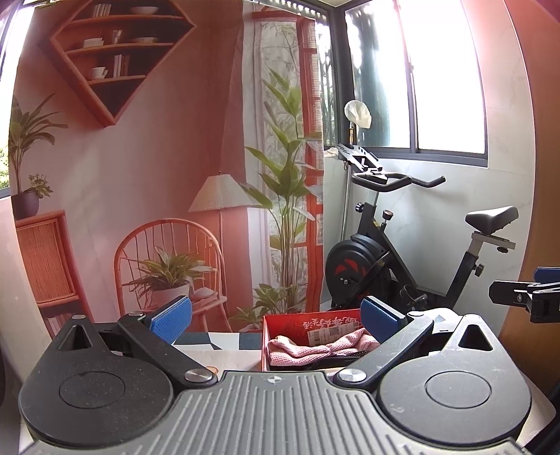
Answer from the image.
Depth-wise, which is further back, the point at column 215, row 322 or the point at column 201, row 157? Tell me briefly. It would be the point at column 215, row 322.
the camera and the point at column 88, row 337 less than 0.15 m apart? Yes.
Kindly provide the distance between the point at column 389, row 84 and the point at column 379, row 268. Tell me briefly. About 1.231 m, straight-line.
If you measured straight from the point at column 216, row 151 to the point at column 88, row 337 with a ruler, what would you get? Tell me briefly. Somewhere around 0.880 m.
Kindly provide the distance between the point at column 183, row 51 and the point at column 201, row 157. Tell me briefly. I get 0.403 m.
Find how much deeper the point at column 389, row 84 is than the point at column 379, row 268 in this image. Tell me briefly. Looks like 0.203 m.
